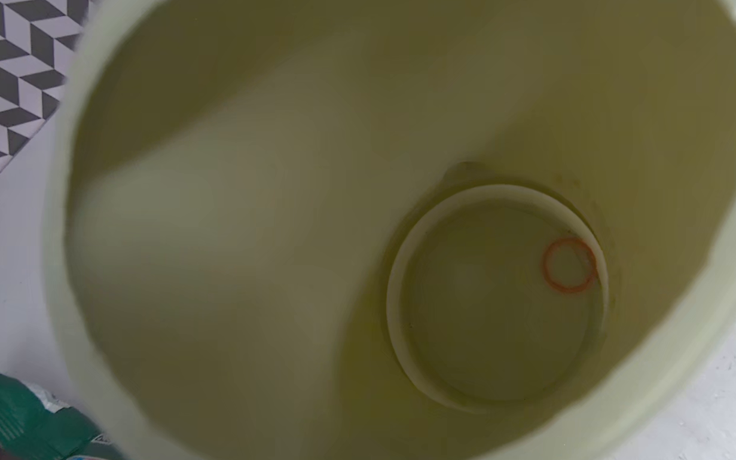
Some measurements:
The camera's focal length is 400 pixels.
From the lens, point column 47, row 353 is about 36.7cm away.
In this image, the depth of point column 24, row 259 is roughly 41.0cm.
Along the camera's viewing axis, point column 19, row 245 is 41.8cm out.
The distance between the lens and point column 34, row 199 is 42.8cm.
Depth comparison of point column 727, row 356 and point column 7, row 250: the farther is point column 7, row 250.
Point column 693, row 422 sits 19.0cm from the camera.
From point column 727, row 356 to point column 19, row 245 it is 56.0cm.
